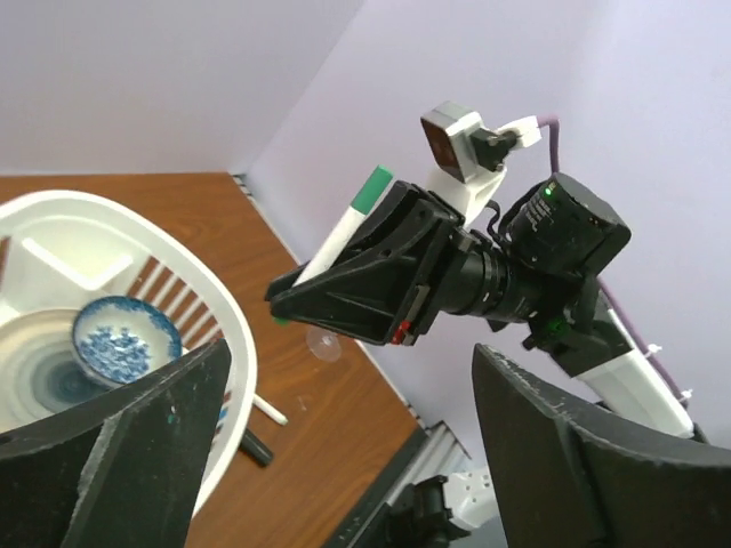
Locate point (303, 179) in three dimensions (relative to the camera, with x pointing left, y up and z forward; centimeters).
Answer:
(15.8, 22.3, 101.4)

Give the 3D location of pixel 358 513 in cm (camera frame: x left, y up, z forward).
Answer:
(2.3, -36.8, 69.2)

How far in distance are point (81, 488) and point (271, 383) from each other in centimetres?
69.0

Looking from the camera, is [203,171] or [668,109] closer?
[668,109]

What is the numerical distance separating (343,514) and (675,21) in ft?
2.870

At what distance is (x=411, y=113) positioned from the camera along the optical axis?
0.857 metres

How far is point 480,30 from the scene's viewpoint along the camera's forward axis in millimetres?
767

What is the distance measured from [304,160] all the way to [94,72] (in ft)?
1.484

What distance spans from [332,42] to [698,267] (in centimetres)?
77.5

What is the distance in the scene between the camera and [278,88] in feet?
2.959

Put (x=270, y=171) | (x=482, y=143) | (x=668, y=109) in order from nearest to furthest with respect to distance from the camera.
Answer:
1. (x=482, y=143)
2. (x=668, y=109)
3. (x=270, y=171)

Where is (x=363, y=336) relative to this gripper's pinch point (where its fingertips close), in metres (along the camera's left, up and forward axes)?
(-0.002, -0.015, 0.154)

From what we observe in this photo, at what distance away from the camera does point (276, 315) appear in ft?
0.927

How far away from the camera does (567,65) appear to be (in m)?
0.713

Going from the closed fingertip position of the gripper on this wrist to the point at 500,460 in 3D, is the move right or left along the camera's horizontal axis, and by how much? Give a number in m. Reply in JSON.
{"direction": "right", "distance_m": 0.041}

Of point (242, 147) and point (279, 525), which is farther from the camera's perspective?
point (242, 147)

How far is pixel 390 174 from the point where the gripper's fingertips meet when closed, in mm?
154

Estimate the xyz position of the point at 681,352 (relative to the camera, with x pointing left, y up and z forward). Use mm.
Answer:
(-500, -121, 714)

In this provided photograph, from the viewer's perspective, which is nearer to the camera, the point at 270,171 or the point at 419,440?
the point at 419,440

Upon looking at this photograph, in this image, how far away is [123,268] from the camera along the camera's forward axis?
562 millimetres

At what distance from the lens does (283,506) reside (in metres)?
0.619

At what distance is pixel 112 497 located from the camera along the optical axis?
0.080 metres

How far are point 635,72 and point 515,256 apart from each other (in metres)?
0.540

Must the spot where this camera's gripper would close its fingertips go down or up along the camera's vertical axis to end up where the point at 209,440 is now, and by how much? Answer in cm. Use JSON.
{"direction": "down", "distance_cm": 2.3}

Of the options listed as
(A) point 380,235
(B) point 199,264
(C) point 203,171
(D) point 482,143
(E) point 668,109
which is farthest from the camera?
(C) point 203,171

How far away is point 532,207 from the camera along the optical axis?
314 mm

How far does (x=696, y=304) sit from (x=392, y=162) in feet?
1.905
